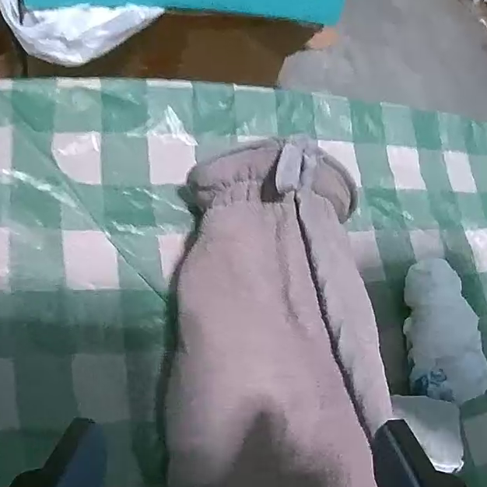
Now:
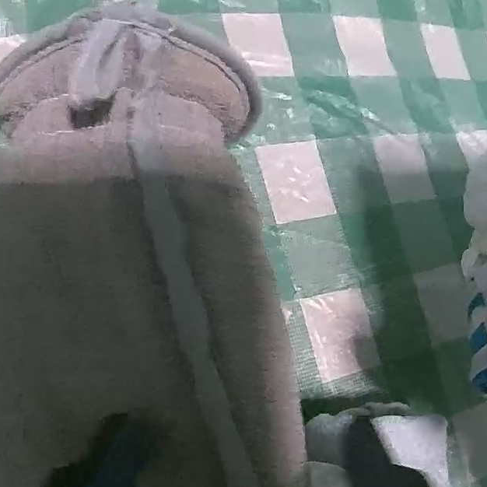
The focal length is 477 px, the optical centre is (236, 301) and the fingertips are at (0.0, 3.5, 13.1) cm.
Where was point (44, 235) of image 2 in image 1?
[247, 262]
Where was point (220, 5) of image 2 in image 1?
[316, 133]
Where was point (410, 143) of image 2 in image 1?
[434, 236]
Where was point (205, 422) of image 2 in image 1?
[342, 391]
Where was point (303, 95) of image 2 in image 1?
[367, 200]
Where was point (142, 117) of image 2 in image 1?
[303, 203]
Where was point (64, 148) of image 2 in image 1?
[255, 214]
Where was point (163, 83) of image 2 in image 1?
[313, 186]
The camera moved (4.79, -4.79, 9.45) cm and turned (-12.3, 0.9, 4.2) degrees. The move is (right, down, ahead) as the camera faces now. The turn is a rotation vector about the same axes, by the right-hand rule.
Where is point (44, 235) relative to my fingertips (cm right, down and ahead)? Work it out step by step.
Match in image 1: (247, 262)
Lens distortion: noticeable, but triangulation still works here
Corrected for the turn = (247, 262) rotated by (12.3, -0.9, -4.2) degrees = (233, 155)
Shift in x = 233 - 44 = 189 px
Pixels from centre = 233 - 236 = -3 px
Depth = (focal length * move right - pixels from centre * move ahead) / shift = (477 * 4.79 - (-3) * 9.45) / 189 = (2284.83 - (-28.35)) / 189 = 2313.18 / 189 = 12.2 cm
Right of the camera: about -5.2 cm
Down from the camera: about -1.8 cm
From the fingertips = (right, down, depth) - fingertips = (-5.2, -1.8, 12.2) - (0.0, 3.5, 13.1) = (-5.2, -5.3, -0.9) cm
Would the fingertips close on that exact spot? no
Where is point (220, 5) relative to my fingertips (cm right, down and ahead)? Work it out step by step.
Match in image 1: (316, 133)
Lens distortion: too large to triangulate
Depth: about 19.1 cm
Right of the camera: about -0.8 cm
Down from the camera: about -13.8 cm
From the fingertips = (right, down, depth) - fingertips = (-0.8, -13.8, 19.1) - (0.0, 3.5, 13.1) = (-0.8, -17.3, 6.0) cm
Would the fingertips close on that exact spot? no
